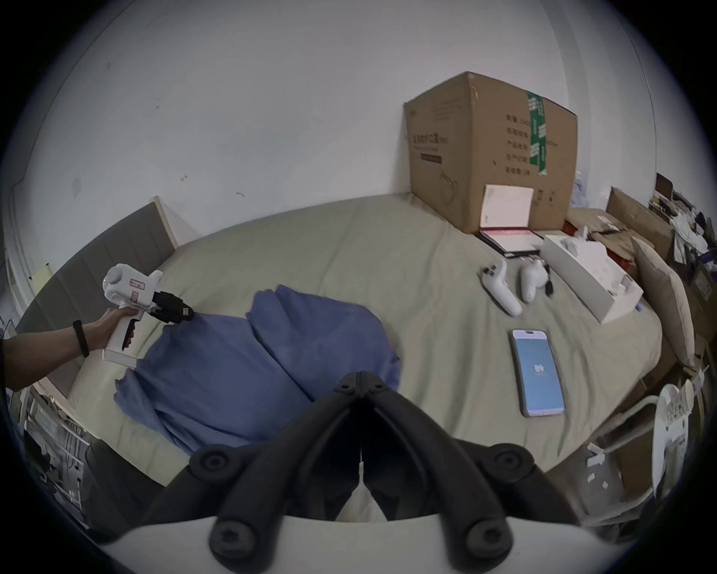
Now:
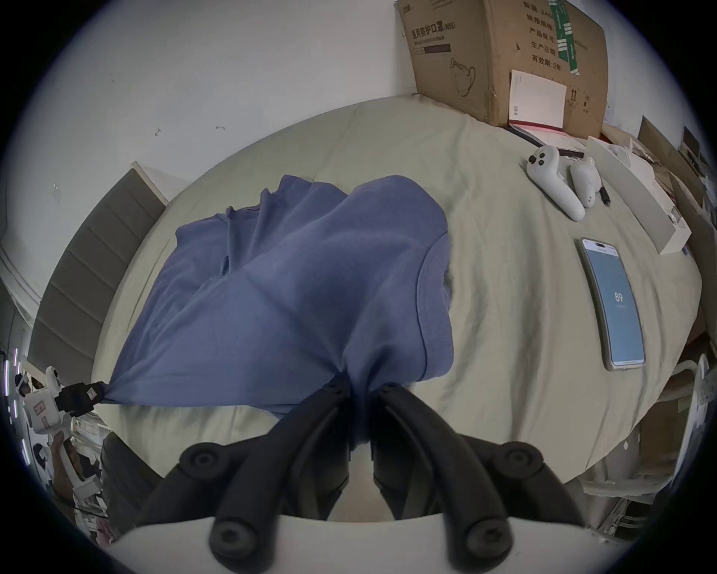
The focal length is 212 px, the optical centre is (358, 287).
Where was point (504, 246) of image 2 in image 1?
[448, 341]
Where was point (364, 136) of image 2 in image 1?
[362, 240]
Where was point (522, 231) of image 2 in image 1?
[465, 330]
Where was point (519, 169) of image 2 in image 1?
[476, 277]
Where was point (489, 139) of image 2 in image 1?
[458, 250]
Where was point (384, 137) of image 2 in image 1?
[378, 245]
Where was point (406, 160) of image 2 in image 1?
[391, 271]
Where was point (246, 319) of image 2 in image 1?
[274, 375]
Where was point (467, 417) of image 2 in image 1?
hidden
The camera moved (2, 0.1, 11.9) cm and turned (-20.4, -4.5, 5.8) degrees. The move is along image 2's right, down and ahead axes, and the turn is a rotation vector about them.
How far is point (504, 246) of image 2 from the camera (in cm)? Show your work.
Same point in image 1: (448, 341)
Lens distortion: too large to triangulate
Depth ~ 17.5 cm
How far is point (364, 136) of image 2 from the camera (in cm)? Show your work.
Same point in image 1: (362, 240)
Lens distortion: too large to triangulate
Depth ~ 40.1 cm
